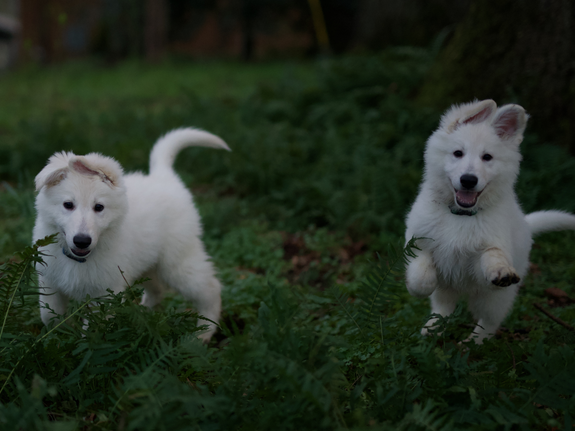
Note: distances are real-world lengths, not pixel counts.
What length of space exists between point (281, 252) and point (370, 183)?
132 centimetres

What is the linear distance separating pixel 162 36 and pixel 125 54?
136cm

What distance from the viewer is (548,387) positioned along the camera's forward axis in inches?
100

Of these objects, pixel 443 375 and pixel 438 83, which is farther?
pixel 438 83

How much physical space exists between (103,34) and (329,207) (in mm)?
16762

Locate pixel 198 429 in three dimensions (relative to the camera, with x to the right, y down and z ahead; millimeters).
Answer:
(-412, 986, 2384)

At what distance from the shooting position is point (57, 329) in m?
2.91

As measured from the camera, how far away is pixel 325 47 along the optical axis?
58.8ft

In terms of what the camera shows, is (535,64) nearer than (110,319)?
No

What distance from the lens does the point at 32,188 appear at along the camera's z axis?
18.8ft

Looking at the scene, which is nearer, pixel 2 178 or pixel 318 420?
pixel 318 420

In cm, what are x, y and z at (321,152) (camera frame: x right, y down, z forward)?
(46, -86, 699)

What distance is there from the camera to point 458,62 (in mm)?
6116

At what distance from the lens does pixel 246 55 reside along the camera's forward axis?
1879cm

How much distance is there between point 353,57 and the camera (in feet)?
31.5

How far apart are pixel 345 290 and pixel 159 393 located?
2.14 metres

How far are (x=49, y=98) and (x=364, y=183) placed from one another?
8.58 m

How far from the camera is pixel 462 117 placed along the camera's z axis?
3107mm

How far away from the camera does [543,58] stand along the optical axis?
5.44 m

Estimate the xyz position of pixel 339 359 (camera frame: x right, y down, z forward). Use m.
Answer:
(0.31, 0.86, 3.07)

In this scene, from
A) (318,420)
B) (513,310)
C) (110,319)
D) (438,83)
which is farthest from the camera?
(438,83)

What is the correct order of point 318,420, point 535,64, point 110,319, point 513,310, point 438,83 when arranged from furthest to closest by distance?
point 438,83, point 535,64, point 513,310, point 110,319, point 318,420

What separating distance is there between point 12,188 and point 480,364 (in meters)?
5.68
